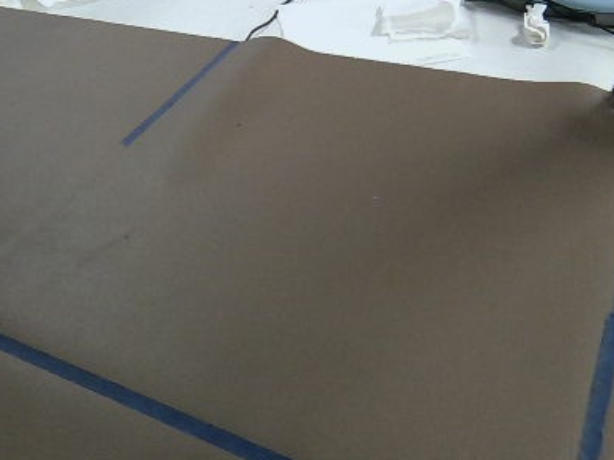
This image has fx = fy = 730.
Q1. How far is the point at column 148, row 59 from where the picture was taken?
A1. roughly 76.6 centimeters

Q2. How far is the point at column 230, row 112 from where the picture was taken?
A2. roughly 67.2 centimeters

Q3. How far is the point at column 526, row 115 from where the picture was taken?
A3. roughly 60.8 centimeters

